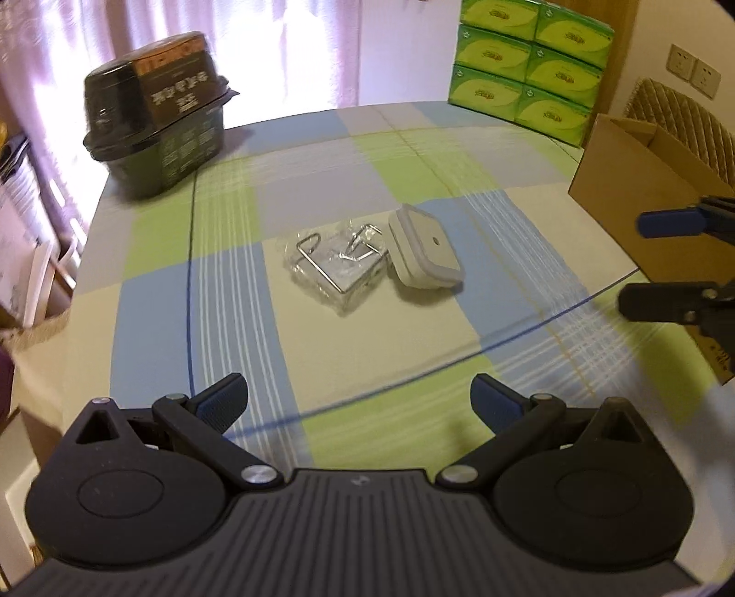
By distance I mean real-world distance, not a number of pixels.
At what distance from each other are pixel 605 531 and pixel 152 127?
0.41 m

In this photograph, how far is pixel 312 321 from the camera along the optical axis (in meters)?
0.26

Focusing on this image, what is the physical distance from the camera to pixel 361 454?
0.645ft

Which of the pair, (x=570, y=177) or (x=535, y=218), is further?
(x=570, y=177)

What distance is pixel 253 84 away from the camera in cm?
108.7

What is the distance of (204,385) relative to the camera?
0.22 m

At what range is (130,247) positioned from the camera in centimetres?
29.4

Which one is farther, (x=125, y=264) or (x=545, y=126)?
(x=545, y=126)

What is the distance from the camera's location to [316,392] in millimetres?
221

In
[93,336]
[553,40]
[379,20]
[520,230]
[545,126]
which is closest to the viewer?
[93,336]

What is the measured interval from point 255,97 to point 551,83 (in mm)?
1090

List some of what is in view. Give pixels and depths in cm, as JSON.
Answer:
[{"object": "desk", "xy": [414, 423], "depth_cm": 21.0}, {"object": "cardboard box", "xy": [643, 184], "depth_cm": 26.9}]

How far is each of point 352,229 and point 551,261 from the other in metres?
0.20

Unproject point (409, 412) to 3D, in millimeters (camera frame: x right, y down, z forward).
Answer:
(32, 78, 215)

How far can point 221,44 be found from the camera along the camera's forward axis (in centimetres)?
91.4

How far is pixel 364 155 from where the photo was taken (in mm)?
406

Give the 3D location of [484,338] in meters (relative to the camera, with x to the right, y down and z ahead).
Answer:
(0.095, 0.034, 0.252)

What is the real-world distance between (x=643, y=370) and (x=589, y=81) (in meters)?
0.47
